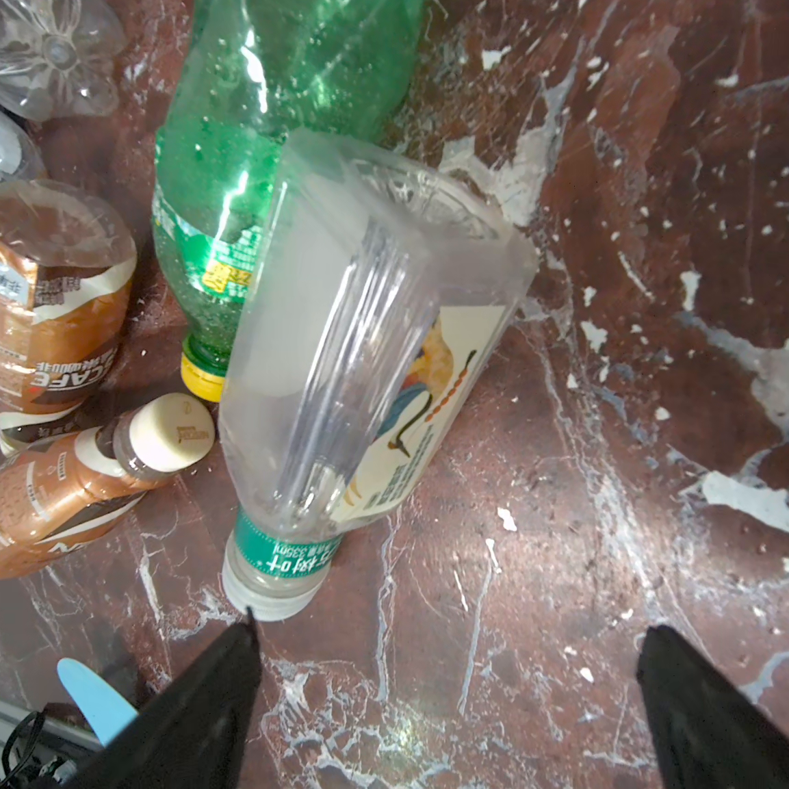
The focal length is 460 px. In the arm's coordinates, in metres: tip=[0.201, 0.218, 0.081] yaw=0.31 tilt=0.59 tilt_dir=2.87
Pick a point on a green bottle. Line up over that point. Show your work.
Green bottle: pixel (307, 37)
Where the gripper would land: (542, 508)
Gap right in the image ≈ -0.046 m
Gap up in the image ≈ 0.124 m
Image right, in the arm's axes = (cos(yaw), sin(yaw)) = (cos(0.31), sin(0.31)) = (0.952, 0.305)
Image up, in the arm's axes = (-sin(yaw), cos(yaw)) = (-0.305, 0.952)
Move = gap right · image right + gap up · image up = -0.046 · (0.952, 0.305) + 0.124 · (-0.305, 0.952) = (-0.082, 0.104) m
Target = tip + move = (0.201, 0.218) + (-0.082, 0.104) = (0.119, 0.322) m
Distance to move = √((-0.082)² + 0.104²) = 0.132 m
Lined up to begin with (within 0.02 m)? 0.132 ≥ 0.02, so no
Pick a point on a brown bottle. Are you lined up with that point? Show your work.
Brown bottle: pixel (61, 493)
Where the gripper would land: (542, 508)
Gap right in the image ≈ -0.216 m
Gap up in the image ≈ -0.018 m, after correcting for the viewing angle (in raw pixels, the point is above the landing spot)
Image right, in the arm's axes = (cos(yaw), sin(yaw)) = (cos(0.31), sin(0.31)) = (0.952, 0.305)
Image up, in the arm's axes = (-sin(yaw), cos(yaw)) = (-0.305, 0.952)
Move = gap right · image right + gap up · image up = -0.216 · (0.952, 0.305) + (-0.018) · (-0.305, 0.952) = (-0.200, -0.083) m
Target = tip + move = (0.201, 0.218) + (-0.200, -0.083) = (0.001, 0.135) m
Distance to move = √((-0.200)² + (-0.083)²) = 0.217 m
Lined up (within 0.02 m)? 0.217 ≥ 0.02, so no
